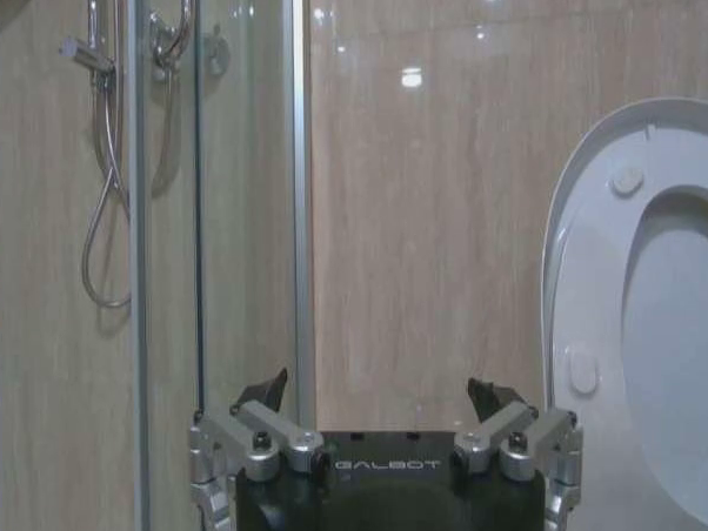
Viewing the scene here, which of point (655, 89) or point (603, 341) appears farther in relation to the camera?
point (655, 89)

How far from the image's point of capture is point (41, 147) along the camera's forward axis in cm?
92.8

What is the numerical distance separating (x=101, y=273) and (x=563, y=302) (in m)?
0.96

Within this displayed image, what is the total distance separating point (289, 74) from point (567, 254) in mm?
625

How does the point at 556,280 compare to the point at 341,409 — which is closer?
the point at 556,280

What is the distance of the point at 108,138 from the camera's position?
2.747 ft

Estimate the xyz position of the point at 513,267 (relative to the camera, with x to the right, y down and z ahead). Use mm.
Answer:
(332, 3, 786)

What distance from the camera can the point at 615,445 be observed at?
1.411 feet

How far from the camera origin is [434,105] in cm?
82.1

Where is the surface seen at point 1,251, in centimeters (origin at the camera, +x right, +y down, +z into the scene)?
(-87.1, -2.5, 94.8)

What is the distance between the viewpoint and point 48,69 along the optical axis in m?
0.93

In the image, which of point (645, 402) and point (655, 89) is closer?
point (645, 402)

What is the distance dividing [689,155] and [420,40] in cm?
52.8

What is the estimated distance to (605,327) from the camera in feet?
1.50

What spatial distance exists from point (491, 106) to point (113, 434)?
40.64 inches

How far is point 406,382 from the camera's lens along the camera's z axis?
0.83 metres

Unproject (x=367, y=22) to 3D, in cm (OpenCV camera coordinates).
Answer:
(2.9, -41.4, 86.1)

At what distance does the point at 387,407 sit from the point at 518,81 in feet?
1.94

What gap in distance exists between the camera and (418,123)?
2.716ft

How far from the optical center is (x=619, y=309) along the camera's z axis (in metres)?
0.46

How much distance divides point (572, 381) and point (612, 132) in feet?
0.89
